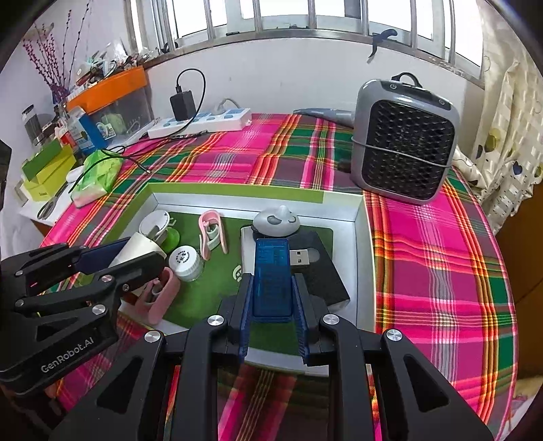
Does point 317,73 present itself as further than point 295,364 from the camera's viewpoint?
Yes

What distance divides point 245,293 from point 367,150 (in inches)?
7.00

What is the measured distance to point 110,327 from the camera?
61 millimetres

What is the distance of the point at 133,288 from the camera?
103 millimetres

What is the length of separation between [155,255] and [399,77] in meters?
0.295

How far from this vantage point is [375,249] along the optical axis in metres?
0.172

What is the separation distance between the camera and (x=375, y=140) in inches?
6.81

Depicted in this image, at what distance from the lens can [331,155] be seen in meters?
0.287

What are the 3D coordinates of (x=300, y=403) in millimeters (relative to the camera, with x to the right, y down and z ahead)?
(20, 115, 100)

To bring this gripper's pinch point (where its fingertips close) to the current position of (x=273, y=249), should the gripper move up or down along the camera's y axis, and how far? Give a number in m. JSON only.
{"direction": "up", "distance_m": 0.023}

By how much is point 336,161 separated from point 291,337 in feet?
0.782

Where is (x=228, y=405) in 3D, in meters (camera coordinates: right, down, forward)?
(-0.028, 0.120, 0.101)

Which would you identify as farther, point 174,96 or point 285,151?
point 174,96

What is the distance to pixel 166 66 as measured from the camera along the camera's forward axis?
441 millimetres

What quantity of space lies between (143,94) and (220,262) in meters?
0.662

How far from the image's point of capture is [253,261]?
0.166 meters

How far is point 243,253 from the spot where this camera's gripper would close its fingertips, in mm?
52

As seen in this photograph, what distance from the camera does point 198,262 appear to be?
163mm

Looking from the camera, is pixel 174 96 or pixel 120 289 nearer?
pixel 120 289

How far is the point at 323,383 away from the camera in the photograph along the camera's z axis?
0.107m

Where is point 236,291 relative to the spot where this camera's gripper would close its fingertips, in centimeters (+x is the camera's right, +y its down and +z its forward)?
(-2.8, 1.4, 3.0)

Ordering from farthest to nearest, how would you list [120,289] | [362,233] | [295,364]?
[362,233] > [295,364] > [120,289]

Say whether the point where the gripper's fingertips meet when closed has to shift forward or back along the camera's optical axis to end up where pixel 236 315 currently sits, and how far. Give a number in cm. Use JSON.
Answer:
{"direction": "back", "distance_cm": 4.7}

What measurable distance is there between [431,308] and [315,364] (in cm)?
13.7

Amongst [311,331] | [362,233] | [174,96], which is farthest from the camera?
[174,96]

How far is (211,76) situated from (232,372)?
2.149 ft

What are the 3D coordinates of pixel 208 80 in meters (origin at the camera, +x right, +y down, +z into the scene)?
(-0.178, -0.429, 0.476)
